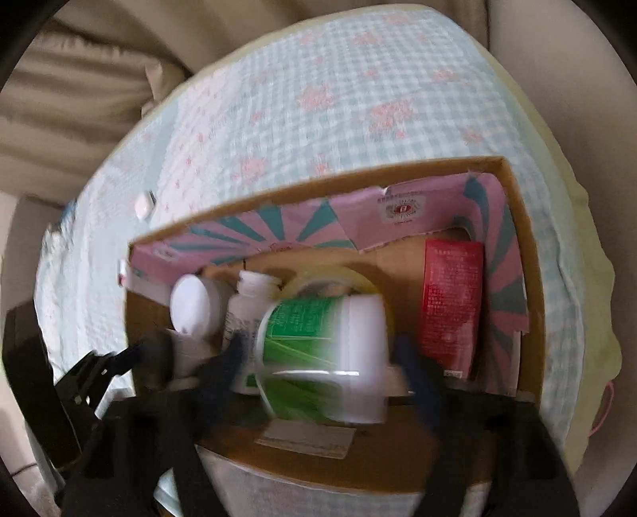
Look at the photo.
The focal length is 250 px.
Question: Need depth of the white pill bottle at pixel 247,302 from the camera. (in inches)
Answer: 7.7 in.

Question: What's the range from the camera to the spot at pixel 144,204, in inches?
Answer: Estimated at 13.6 in.

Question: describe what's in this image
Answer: A black gripper reaches into an open cardboard box holding a few bottles, a roll of tape and a red packet, set on a pale blue checked quilted cloth with a floral pattern.

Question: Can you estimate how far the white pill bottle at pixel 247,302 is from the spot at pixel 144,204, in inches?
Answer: About 13.1 in.

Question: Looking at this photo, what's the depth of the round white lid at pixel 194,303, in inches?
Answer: About 8.4 in.

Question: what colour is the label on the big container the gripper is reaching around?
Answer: The label is green.

